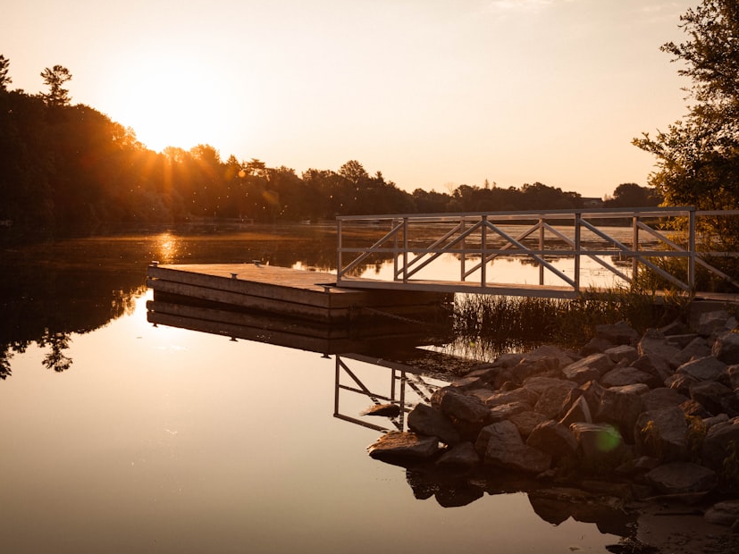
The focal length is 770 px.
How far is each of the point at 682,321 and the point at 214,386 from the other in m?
6.16

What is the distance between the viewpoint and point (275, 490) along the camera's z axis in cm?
623

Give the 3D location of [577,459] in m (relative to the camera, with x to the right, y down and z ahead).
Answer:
(1.76, 1.55, 6.44)

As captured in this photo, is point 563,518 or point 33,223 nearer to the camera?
point 563,518

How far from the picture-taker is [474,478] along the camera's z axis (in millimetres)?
6468

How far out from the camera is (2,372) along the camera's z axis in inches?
424

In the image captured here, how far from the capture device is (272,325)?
15071mm

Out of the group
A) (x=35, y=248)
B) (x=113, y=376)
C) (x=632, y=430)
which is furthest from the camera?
(x=35, y=248)

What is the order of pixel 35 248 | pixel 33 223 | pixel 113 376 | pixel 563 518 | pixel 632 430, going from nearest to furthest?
pixel 563 518, pixel 632 430, pixel 113 376, pixel 35 248, pixel 33 223

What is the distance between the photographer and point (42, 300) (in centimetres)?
1857

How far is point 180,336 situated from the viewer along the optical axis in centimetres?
1416

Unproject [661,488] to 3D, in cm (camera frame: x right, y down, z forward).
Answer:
(226, 163, 586)

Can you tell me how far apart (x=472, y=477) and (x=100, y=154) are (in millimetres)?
77840

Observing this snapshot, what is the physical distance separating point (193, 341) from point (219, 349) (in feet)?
3.65

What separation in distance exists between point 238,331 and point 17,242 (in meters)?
30.8

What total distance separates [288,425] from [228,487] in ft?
6.27

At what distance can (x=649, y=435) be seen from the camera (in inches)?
249

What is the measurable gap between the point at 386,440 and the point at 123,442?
2.56 m

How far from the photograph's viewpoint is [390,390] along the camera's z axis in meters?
9.83

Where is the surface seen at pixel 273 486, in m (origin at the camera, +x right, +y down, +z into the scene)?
(-0.78, 1.72, 6.31)

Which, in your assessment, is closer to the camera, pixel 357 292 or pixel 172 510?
pixel 172 510

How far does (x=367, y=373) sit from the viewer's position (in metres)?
10.9

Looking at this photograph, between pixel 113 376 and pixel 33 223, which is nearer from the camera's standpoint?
pixel 113 376
